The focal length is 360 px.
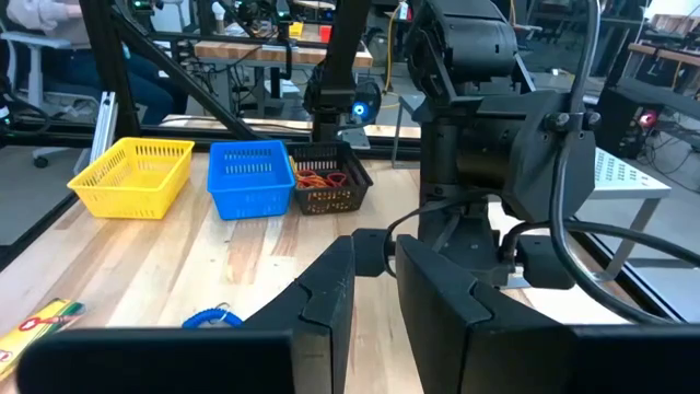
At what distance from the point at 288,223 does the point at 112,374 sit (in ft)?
1.536

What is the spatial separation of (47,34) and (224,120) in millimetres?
1655

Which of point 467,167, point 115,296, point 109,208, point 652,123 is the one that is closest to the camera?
point 467,167

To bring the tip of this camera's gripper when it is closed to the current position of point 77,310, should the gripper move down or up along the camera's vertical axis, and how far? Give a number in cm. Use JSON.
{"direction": "down", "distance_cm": 9.1}

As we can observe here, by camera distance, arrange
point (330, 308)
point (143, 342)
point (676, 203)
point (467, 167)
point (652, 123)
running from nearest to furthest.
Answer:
point (143, 342)
point (330, 308)
point (467, 167)
point (676, 203)
point (652, 123)

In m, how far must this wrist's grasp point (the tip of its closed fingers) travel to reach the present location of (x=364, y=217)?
0.420

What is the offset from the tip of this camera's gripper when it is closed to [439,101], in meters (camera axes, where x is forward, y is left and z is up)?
(0.139, -0.052, 0.083)

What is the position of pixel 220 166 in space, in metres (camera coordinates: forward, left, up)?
(0.563, 0.202, 0.042)

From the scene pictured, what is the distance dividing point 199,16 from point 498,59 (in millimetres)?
1732

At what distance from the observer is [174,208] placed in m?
0.507

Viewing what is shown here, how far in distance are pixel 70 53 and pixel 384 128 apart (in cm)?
181.0

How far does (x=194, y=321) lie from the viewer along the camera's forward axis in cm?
34.4

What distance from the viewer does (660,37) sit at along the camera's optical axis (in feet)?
10.300

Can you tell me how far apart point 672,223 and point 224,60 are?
2.728 meters

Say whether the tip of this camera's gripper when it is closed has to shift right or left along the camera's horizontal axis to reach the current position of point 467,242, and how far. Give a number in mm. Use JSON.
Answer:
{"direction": "right", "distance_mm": 76}

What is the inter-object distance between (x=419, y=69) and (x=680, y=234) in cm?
267.3

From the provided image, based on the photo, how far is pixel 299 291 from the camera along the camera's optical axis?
70mm

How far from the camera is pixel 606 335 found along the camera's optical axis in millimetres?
35

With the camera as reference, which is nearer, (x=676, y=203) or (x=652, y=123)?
(x=676, y=203)

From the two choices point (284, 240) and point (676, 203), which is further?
point (676, 203)

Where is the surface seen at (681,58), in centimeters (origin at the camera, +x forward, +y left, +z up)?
(280.1, -263.9, 106.8)

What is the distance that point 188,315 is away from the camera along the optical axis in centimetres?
35.9

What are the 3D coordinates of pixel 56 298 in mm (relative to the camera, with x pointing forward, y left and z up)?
(359, 297, -106)

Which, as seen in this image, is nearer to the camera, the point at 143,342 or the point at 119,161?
the point at 143,342

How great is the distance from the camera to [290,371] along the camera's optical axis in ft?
0.118

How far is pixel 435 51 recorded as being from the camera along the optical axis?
250 mm

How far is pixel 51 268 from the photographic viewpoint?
393 mm
